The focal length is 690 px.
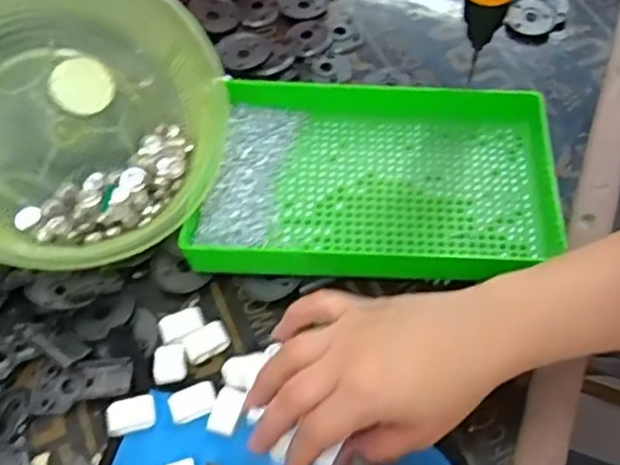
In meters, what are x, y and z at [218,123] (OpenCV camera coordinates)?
(-0.060, -0.072, 0.464)

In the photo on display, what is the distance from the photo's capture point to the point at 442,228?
467 mm

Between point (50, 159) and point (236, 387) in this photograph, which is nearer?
point (236, 387)

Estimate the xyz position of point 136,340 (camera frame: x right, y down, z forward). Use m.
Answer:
(-0.109, 0.068, 0.447)

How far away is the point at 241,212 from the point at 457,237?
0.148 metres

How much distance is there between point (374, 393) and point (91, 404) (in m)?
0.183

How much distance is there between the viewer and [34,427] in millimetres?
425

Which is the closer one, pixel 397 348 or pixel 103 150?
pixel 397 348

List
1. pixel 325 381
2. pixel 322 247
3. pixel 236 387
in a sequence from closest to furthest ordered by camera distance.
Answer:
pixel 325 381 → pixel 236 387 → pixel 322 247

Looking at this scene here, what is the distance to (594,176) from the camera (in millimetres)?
493

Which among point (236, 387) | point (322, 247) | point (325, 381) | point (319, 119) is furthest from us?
point (319, 119)

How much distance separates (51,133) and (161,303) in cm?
13.6

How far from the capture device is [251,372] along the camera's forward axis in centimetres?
42.3

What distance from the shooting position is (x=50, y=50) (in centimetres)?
49.0

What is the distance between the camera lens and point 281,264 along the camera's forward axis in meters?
0.442

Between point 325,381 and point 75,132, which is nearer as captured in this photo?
point 325,381

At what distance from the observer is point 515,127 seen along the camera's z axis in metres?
0.506

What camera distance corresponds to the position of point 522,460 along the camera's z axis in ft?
1.302

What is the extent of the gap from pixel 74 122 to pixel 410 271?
0.248 metres

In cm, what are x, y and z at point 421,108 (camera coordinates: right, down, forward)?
(8.5, -9.3, 51.3)

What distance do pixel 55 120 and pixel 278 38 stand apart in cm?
19.8

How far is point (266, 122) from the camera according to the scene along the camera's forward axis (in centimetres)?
52.1

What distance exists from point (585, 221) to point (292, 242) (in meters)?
0.207
